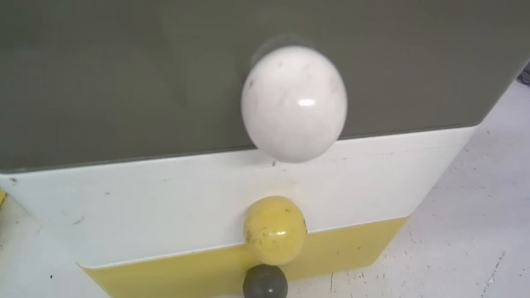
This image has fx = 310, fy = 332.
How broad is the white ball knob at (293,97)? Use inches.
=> That'd be about 1.1 in.
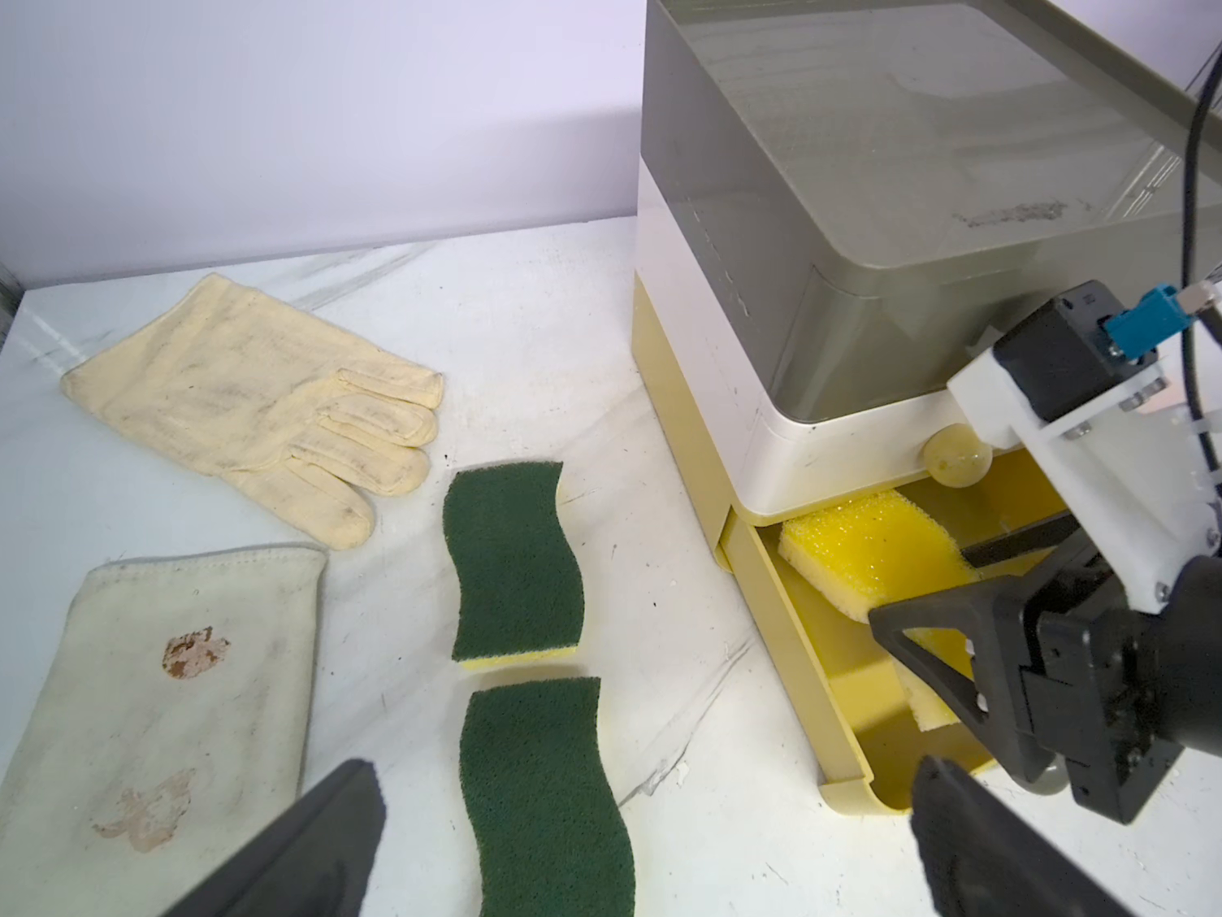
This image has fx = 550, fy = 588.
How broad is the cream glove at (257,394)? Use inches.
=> That'd be about 5.4 in.
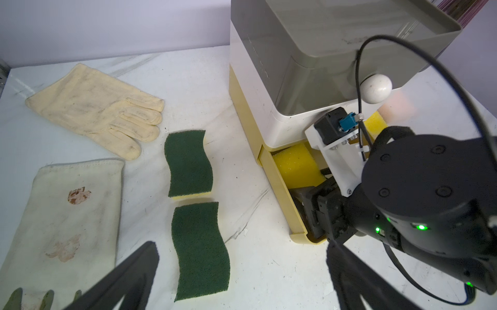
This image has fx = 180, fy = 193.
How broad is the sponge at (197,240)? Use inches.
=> That'd be about 2.7 in.
